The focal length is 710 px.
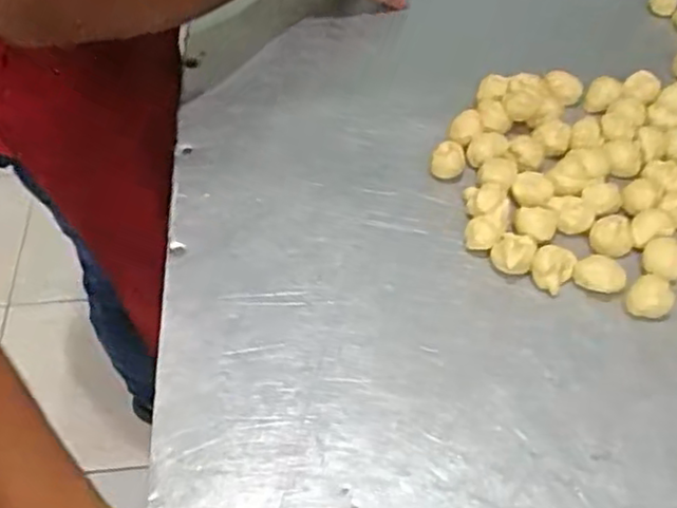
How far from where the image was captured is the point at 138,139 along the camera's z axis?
0.71 meters

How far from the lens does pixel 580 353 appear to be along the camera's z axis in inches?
18.63

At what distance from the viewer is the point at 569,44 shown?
1038mm

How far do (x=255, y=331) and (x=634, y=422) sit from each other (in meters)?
0.26

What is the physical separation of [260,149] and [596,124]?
0.932 ft

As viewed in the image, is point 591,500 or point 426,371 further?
point 426,371

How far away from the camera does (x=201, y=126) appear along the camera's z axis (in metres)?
0.62

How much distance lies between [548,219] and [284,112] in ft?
0.83

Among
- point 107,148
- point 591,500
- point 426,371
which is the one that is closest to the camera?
point 591,500

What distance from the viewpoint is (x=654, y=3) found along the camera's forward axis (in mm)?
713

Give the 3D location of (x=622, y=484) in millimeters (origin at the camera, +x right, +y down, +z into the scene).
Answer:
(173, 140, 415)

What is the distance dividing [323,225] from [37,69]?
0.34 m

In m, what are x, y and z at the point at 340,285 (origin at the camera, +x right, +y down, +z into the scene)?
(0.002, 0.023, 0.515)

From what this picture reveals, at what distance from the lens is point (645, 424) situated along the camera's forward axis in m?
0.44

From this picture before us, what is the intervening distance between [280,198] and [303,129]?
0.08 meters

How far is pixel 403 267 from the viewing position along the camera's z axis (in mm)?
527

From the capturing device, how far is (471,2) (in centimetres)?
108.4

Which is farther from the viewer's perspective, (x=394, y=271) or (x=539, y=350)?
(x=394, y=271)

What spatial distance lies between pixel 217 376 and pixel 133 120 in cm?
33.8

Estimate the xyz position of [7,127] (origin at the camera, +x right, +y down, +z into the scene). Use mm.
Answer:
(-323, -123, 716)

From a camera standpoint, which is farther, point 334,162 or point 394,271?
point 334,162

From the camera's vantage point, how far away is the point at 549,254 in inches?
19.84

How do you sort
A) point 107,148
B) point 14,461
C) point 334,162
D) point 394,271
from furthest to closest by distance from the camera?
point 107,148, point 334,162, point 394,271, point 14,461
